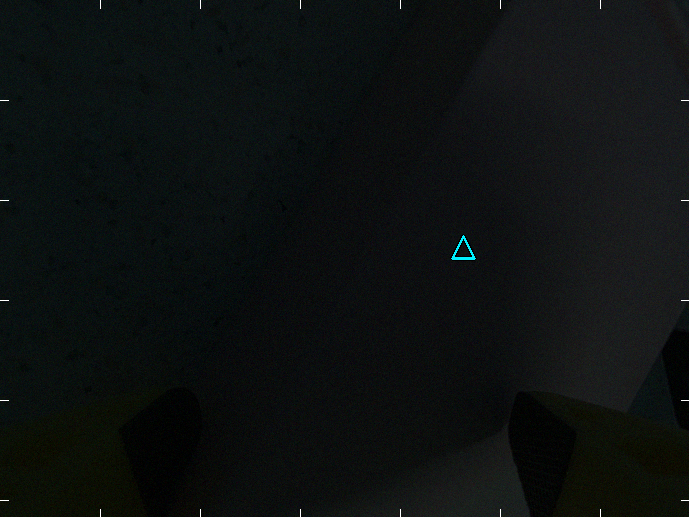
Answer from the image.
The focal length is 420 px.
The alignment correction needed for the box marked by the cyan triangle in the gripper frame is 0.023 m right and 0.035 m up.
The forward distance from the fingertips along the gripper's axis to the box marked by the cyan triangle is 0.011 m.
